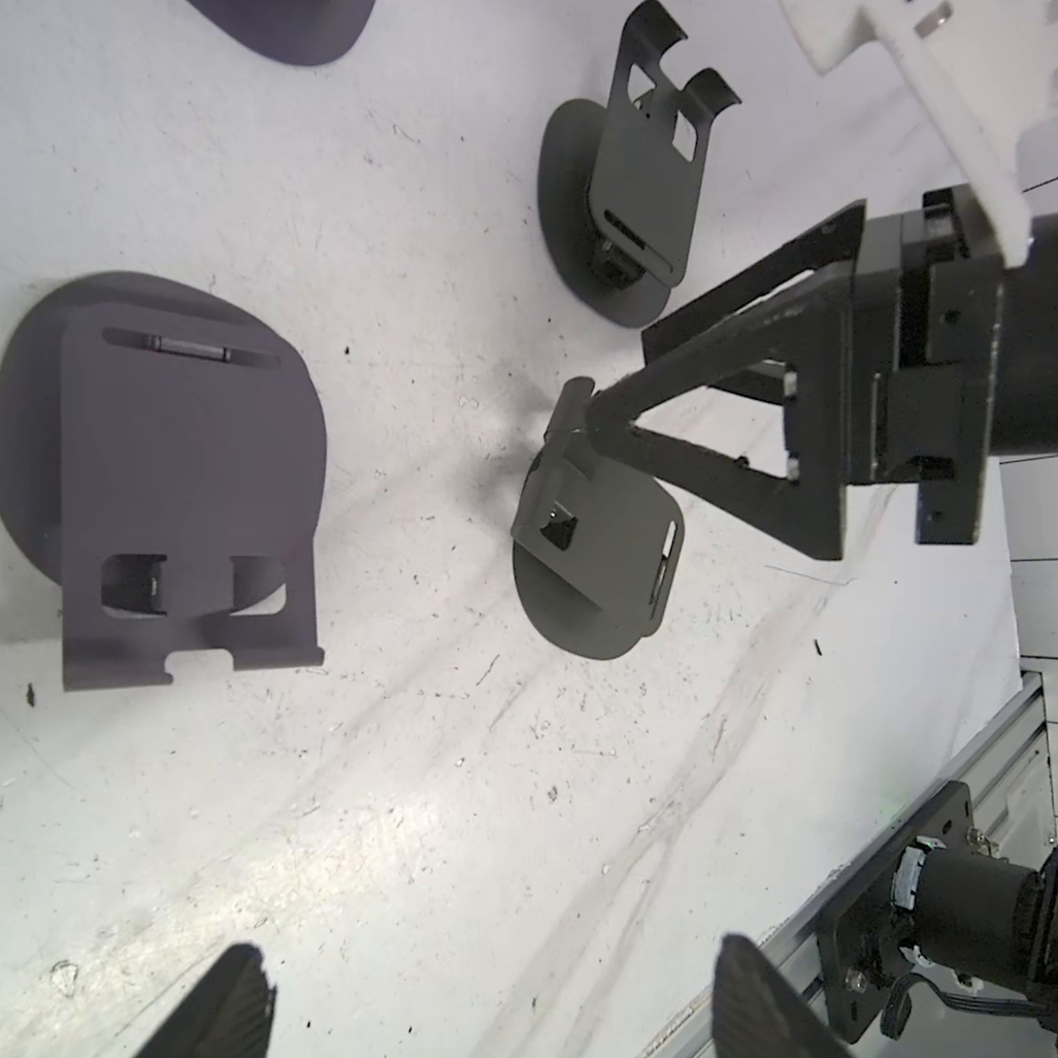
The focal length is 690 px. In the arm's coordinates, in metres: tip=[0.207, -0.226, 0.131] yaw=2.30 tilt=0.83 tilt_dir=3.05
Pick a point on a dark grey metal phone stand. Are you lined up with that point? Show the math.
Dark grey metal phone stand: at (615, 173)
Going straight down, the gripper lands at: (195, 800)
Offset right in the image ≈ 0.142 m
Offset up in the image ≈ 0.200 m
Image right, in the arm's axes = (cos(yaw), sin(yaw)) = (cos(2.30), sin(2.30)) = (-0.666, 0.746)
Image up, in the arm's axes = (-sin(yaw), cos(yaw)) = (-0.746, -0.666)
Move = offset right * image right + offset up * image up = 0.142 * (-0.666, 0.746) + 0.200 * (-0.746, -0.666) = (-0.244, -0.027) m
New position = tip + move = (0.207, -0.226) + (-0.244, -0.027) = (-0.037, -0.253) m
Distance to move = sqrt((-0.244)^2 + (-0.027)^2) = 0.245 m
Lined up (within 0.02 m)? 0.245 >= 0.02, so no
